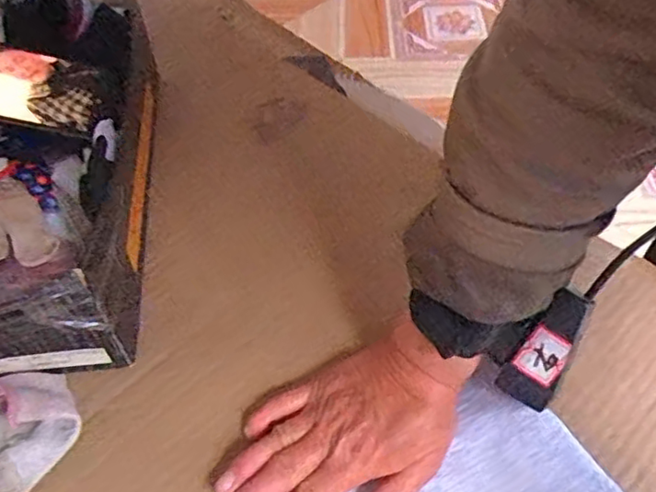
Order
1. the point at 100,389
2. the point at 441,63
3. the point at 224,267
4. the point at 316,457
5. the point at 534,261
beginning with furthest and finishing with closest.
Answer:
the point at 441,63 > the point at 224,267 > the point at 100,389 > the point at 316,457 > the point at 534,261

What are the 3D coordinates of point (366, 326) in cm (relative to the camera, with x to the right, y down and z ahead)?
(2.7, 5.6, 43.7)

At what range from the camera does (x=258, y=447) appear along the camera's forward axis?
0.368m

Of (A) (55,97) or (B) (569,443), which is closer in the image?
(B) (569,443)

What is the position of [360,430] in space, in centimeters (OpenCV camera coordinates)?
(1.8, 10.7, 36.2)

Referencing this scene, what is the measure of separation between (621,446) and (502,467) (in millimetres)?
82

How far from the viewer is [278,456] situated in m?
0.363

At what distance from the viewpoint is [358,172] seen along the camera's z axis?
1.781 ft

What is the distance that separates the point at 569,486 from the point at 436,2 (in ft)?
4.652

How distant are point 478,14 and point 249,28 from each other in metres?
1.032

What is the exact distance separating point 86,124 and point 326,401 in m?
0.255

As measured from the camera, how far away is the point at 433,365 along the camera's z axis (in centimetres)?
36.9

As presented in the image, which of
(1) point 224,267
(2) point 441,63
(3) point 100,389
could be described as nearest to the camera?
(3) point 100,389

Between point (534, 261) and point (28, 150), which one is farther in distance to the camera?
point (28, 150)

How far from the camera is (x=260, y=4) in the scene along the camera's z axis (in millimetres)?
1501

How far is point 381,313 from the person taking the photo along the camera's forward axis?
43.7cm

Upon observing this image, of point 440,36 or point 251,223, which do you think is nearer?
point 251,223

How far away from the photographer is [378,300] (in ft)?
1.457

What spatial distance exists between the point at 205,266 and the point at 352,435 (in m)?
0.179

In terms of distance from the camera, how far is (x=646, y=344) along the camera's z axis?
1.432 feet

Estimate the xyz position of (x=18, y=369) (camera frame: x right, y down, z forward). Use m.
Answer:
(-0.204, 0.082, 0.397)

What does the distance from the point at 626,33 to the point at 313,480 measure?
0.271 metres

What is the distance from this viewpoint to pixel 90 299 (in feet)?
1.139
